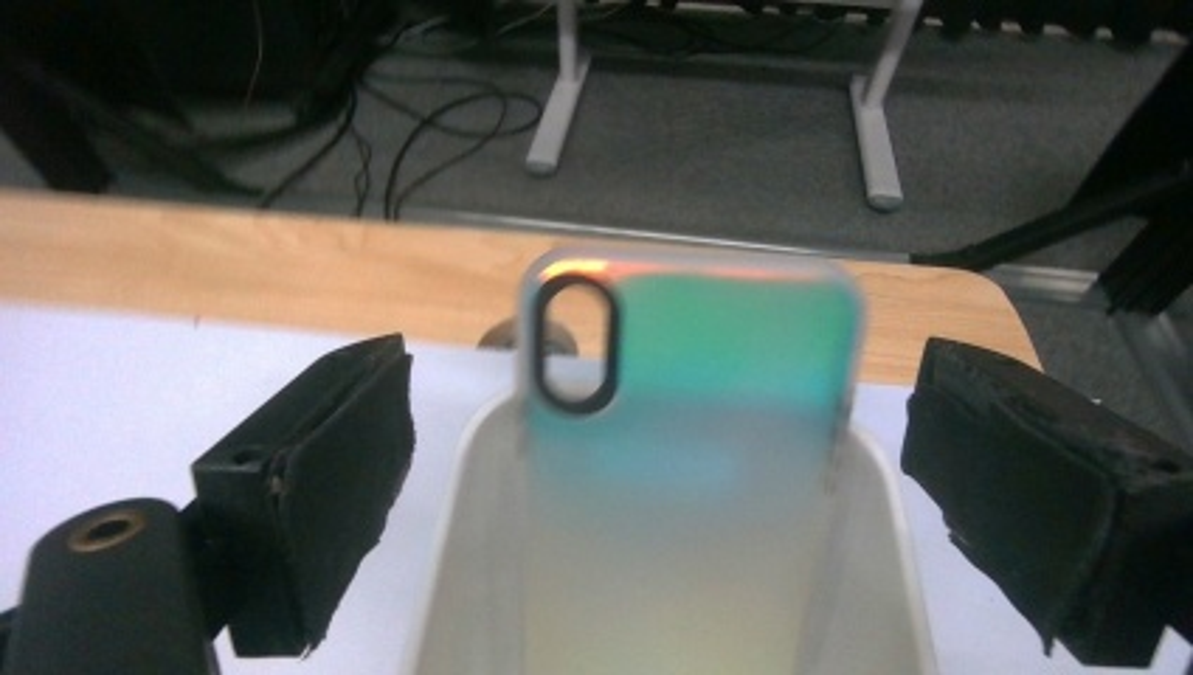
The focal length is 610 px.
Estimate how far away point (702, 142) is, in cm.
145.3
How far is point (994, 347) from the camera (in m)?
0.30
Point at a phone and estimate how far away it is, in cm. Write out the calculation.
Pixel: (682, 428)
Opposite edges: (524, 462), (828, 462)
Size in pixels = 828 - 524 = 304 px
Actual size: about 7.0 cm
Distance from the camera = focal length * actual size / size in pixels = 610 * 7.0 / 304 = 14.0 cm
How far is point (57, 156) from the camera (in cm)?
121.7
